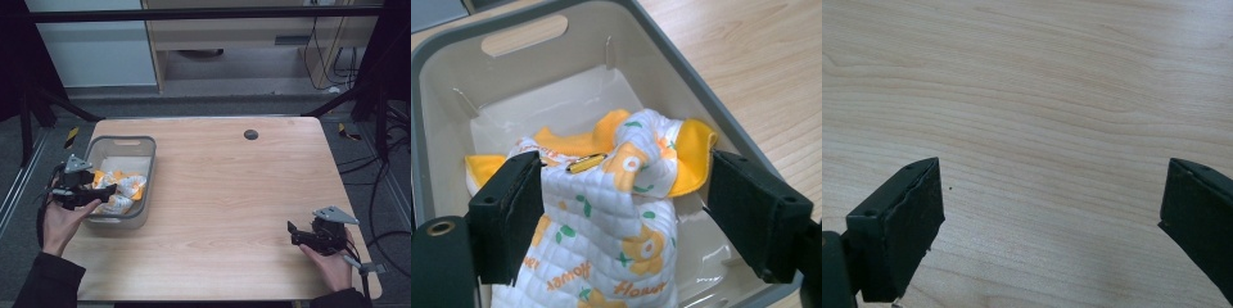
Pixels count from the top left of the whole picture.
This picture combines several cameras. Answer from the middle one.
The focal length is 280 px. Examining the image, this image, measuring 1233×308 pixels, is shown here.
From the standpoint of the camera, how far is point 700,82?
0.633 ft

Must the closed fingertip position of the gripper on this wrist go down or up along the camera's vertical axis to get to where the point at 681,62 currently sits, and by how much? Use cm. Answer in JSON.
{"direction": "up", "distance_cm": 7.4}

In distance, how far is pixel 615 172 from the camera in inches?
5.52

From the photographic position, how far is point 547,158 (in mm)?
197

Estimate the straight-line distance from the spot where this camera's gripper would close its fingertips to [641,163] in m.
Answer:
0.035

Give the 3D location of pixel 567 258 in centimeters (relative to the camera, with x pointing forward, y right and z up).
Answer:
(16.2, -2.9, -6.2)

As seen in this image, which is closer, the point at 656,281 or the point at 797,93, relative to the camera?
the point at 656,281

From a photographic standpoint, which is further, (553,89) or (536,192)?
(553,89)

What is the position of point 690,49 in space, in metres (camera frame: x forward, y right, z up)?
(0.338, 0.087, 0.125)

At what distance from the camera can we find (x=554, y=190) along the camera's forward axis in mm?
167

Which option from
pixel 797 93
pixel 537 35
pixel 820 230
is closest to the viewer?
pixel 820 230

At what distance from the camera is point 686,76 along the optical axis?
0.664ft

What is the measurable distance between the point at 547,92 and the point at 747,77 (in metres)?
0.219

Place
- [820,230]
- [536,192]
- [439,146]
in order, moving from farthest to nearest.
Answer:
[439,146]
[536,192]
[820,230]

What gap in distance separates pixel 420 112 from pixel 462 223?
0.555 feet

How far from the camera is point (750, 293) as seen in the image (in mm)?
145

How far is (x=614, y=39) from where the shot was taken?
11.21 inches

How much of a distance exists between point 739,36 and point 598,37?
0.180 meters

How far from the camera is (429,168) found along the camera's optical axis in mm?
170

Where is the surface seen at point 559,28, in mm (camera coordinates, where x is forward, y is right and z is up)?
(281, -59, 128)

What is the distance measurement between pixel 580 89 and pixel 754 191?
0.252m

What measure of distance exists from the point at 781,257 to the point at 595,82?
0.873ft

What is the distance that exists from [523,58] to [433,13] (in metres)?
1.253

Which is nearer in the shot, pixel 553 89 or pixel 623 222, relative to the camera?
pixel 623 222

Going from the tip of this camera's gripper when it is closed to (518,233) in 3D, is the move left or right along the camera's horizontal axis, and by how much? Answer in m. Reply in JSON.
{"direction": "left", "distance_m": 0.029}

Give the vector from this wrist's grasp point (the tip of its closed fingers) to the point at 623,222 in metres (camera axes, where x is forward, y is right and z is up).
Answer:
(0.019, 0.001, -0.025)

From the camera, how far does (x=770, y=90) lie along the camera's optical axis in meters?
0.306
